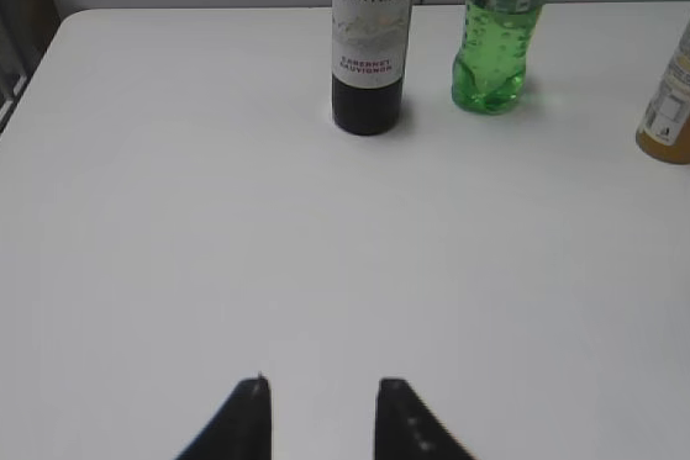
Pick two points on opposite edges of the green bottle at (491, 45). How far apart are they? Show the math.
Real span: about 5.8 cm
Opposite edges: (461, 40), (526, 52)
Apparent span = sqrt((526 - 461)^2 + (52 - 40)^2) = 66 px
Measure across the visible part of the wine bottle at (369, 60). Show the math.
Real span: about 6.3 cm
Opposite edges: (331, 60), (405, 61)
Apparent span = sqrt((405 - 331)^2 + (61 - 60)^2) = 74 px
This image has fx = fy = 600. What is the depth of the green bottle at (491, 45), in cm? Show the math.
Distance = focal length * real span / apparent span = 600 * 5.8 / 66 = 52.7 cm
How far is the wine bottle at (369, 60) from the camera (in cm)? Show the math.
Distance = focal length * real span / apparent span = 600 * 6.3 / 74 = 51.1 cm
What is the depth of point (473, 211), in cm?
49.2
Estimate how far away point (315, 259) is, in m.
0.466
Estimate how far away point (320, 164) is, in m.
0.538
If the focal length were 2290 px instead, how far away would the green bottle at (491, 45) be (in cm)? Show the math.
Distance = focal length * real span / apparent span = 2290 * 5.8 / 66 = 201.2 cm
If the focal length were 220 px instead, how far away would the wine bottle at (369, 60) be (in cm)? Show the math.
Distance = focal length * real span / apparent span = 220 * 6.3 / 74 = 18.7 cm
